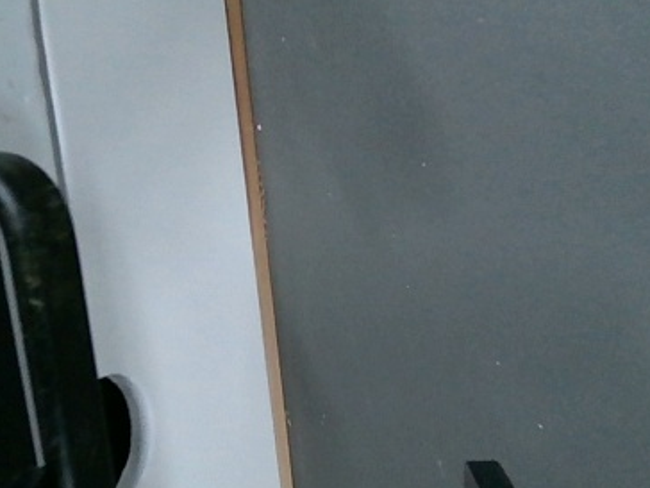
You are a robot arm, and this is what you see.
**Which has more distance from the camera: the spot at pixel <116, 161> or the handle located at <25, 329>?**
The spot at pixel <116, 161>.

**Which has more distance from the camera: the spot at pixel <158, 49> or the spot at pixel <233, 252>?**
The spot at pixel <233, 252>.

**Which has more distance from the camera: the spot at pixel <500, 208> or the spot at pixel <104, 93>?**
The spot at pixel <500, 208>.

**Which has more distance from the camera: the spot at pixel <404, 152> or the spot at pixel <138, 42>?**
The spot at pixel <404, 152>.

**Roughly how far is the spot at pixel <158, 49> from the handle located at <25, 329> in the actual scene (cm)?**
Approx. 12.2 centimeters.

